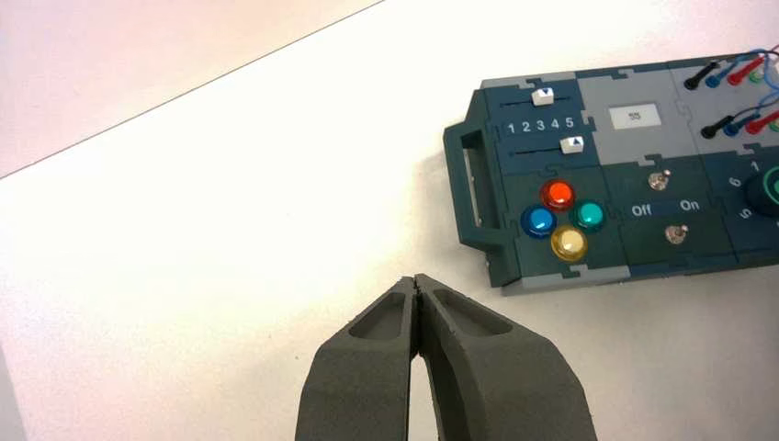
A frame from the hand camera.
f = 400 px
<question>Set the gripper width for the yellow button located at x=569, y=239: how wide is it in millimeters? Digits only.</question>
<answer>30</answer>
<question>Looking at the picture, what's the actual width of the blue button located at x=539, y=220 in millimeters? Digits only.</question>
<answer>32</answer>
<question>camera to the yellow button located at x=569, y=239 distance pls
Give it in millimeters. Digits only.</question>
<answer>362</answer>
